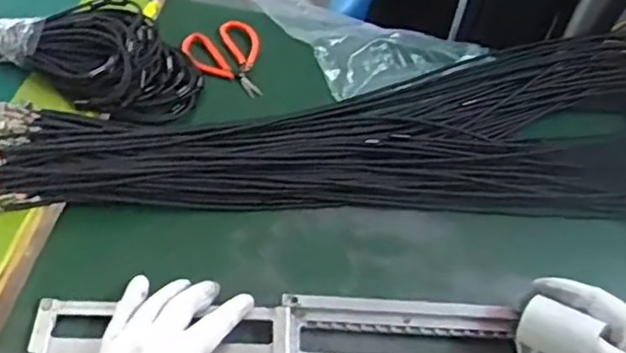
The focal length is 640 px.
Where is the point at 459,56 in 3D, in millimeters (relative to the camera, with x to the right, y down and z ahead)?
(161, -133, 729)

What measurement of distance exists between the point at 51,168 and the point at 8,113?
0.089m

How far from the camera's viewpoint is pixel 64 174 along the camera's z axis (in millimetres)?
549

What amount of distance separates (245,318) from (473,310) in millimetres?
184

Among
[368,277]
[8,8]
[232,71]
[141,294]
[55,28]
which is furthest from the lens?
[8,8]

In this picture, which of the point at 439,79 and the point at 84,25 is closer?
the point at 84,25

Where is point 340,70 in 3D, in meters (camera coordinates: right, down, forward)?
(0.029, -0.114, 0.694)

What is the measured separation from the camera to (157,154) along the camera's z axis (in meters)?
0.586

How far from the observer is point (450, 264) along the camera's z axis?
1.911 ft

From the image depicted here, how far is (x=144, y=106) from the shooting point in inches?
25.26

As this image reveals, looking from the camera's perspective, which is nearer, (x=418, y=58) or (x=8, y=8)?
(x=418, y=58)

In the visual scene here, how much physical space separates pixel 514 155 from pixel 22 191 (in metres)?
0.459

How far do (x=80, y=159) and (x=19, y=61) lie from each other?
0.147 metres

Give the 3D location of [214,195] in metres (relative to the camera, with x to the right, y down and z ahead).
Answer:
(-0.091, 0.017, 0.584)

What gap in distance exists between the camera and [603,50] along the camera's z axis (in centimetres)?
71.0

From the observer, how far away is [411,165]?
2.057 ft

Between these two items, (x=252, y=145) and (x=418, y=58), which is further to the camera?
(x=418, y=58)

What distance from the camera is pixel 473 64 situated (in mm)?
721

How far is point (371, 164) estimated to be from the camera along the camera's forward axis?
0.618m

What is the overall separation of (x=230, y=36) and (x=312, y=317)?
1.149 ft

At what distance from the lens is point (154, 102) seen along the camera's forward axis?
64.2 cm

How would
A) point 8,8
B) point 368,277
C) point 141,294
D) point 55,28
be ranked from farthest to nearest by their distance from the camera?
point 8,8 > point 55,28 > point 368,277 > point 141,294

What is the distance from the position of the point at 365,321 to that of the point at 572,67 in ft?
1.226
